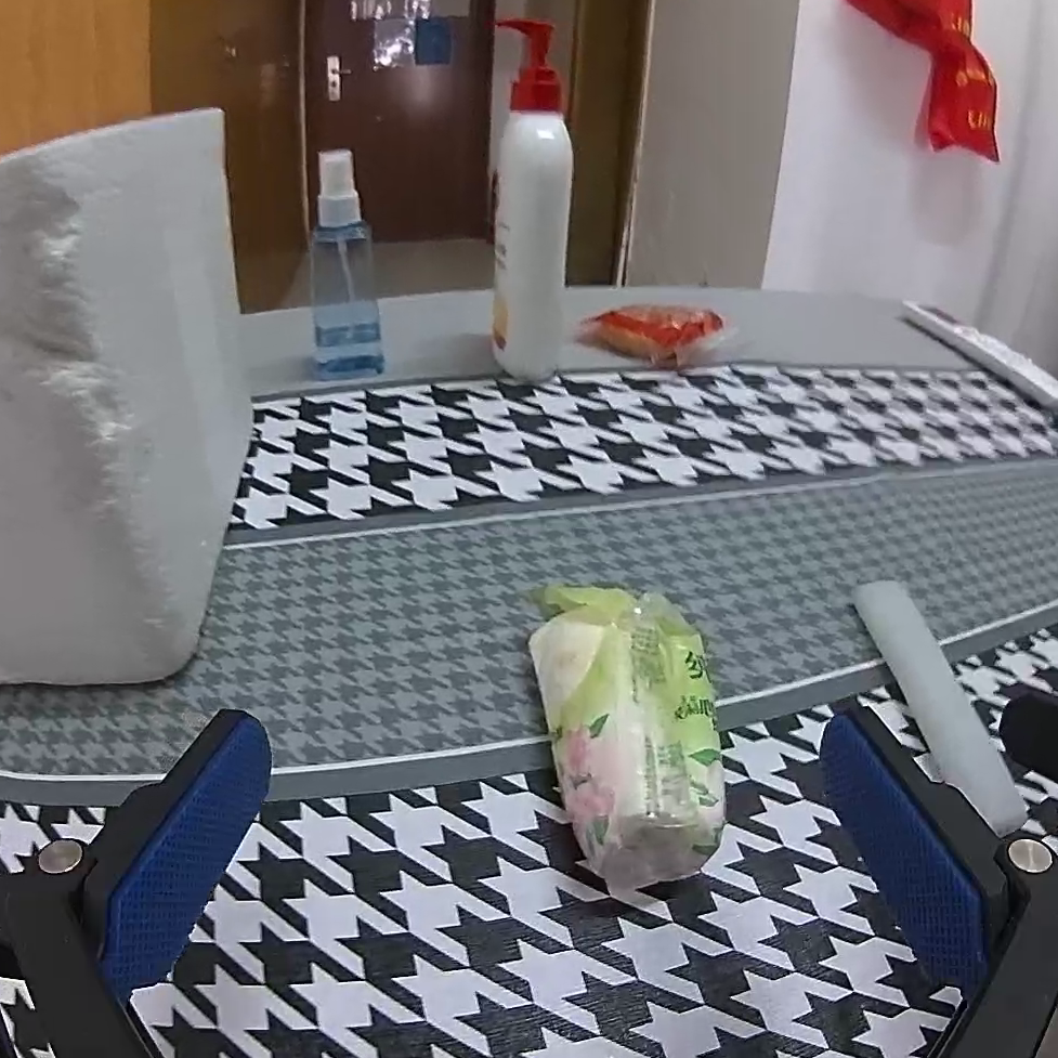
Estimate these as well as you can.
Which would be the incorrect pick if the instruction was 'take the one on the right in this view', the foam strip or the green tissue pack?
the green tissue pack
Camera's view: is rightward or leftward the way to push the green tissue pack so it ends up touching the foam strip?
rightward
